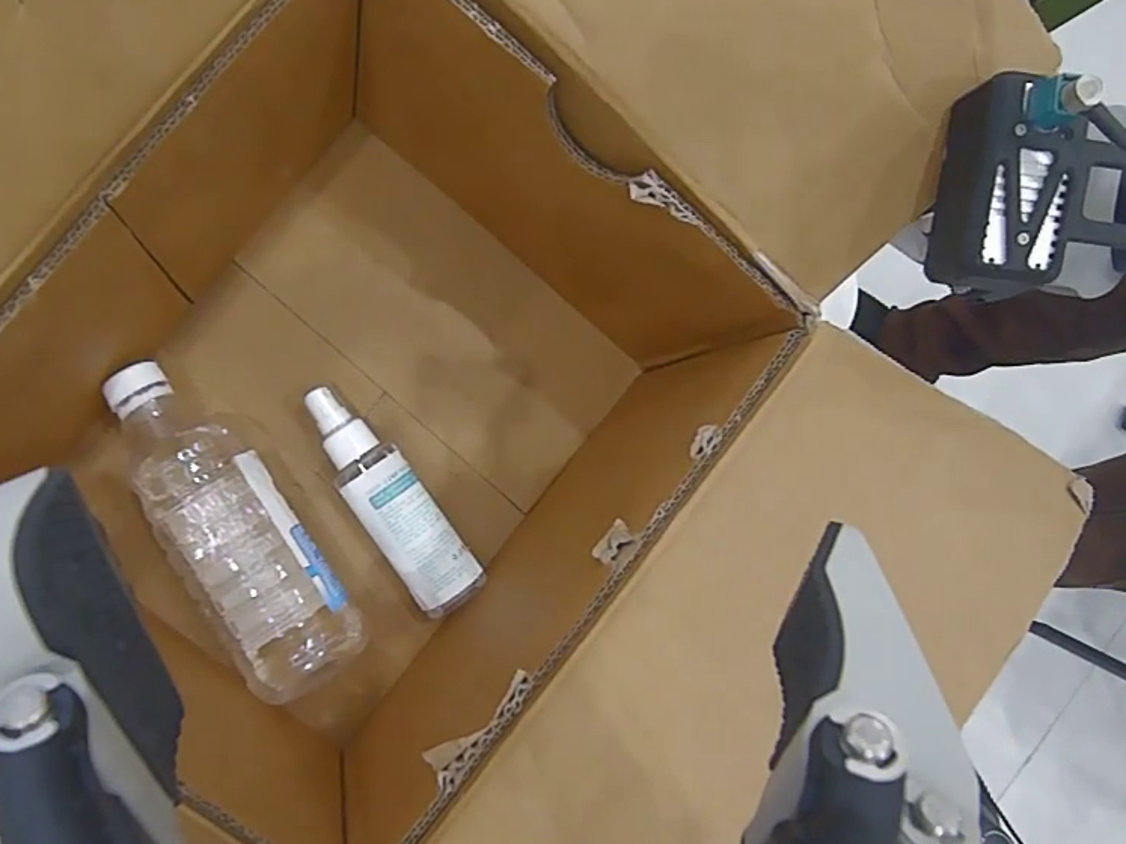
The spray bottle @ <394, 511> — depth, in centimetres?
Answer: 38.6 centimetres from the camera.
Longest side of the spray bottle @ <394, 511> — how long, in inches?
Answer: Around 5.5 inches long.
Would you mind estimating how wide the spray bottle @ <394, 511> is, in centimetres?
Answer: I'd say 4.0 centimetres.
